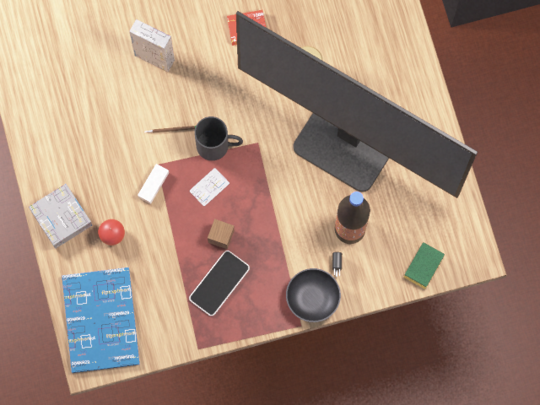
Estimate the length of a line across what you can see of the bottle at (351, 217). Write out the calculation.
Physical size ≈ 7.3 cm
Opposite edges: (336, 214), (367, 221)
Apparent size = √((367 - 336)² + (221 - 214)²) = 32 px
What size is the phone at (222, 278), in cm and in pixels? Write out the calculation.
Physical size ≈ 15.1 cm
Opposite edges: (200, 307), (238, 258)
Apparent size = √((238 - 200)² + (307 - 258)²) = 62 px
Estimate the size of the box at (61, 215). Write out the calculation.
Physical size ≈ 12.3 cm
Opposite edges: (47, 194), (74, 236)
Apparent size = √((74 - 47)² + (236 - 194)²) = 50 px
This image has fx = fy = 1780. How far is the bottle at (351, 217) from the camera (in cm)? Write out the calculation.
Distance = focal length × physical size / apparent size = 1780 × 7.3 / 32 = 406.1 cm
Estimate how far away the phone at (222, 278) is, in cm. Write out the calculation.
Distance = focal length × physical size / apparent size = 1780 × 15.1 / 62 = 433.5 cm
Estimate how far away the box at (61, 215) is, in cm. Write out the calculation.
Distance = focal length × physical size / apparent size = 1780 × 12.3 / 50 = 437.9 cm
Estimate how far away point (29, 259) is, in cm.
513.7
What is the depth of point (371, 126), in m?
4.12
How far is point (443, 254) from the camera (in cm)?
429.0
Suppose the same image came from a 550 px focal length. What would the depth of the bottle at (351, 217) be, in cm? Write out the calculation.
Distance = focal length × physical size / apparent size = 550 × 7.3 / 32 = 125.5 cm
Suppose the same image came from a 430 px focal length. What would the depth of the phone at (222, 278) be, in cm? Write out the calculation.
Distance = focal length × physical size / apparent size = 430 × 15.1 / 62 = 104.7 cm
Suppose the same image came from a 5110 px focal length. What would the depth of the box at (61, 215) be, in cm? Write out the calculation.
Distance = focal length × physical size / apparent size = 5110 × 12.3 / 50 = 1257.1 cm
